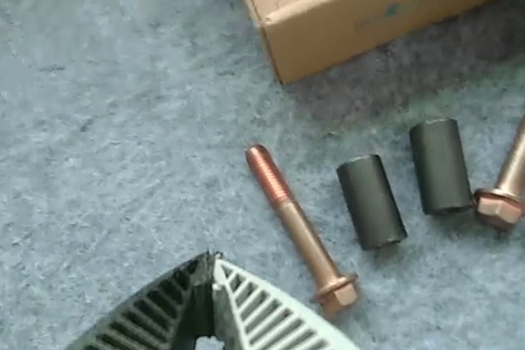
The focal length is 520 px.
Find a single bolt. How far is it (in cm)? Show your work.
Pixel: (295, 229)
Edges: (247, 162), (347, 306)
Size in pixels = sqrt((347 - 247)^2 + (306 - 162)^2) = 175 px
Physical size ≈ 7.1 cm
Distance from the camera = focal length * physical size / size in pixels = 520 * 7.1 / 175 = 21.1 cm
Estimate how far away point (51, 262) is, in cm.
23.3
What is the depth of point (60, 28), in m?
0.257
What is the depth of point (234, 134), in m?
0.226
